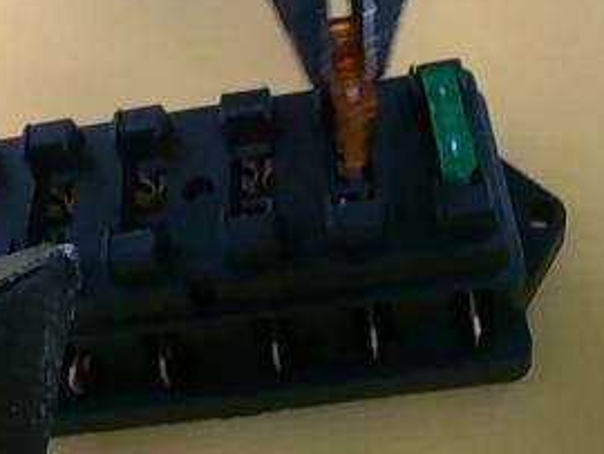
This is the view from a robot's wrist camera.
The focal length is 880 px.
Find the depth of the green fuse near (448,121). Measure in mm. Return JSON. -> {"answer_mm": 127}
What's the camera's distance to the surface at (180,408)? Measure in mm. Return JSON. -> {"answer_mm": 135}
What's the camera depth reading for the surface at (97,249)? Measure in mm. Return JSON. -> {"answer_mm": 133}
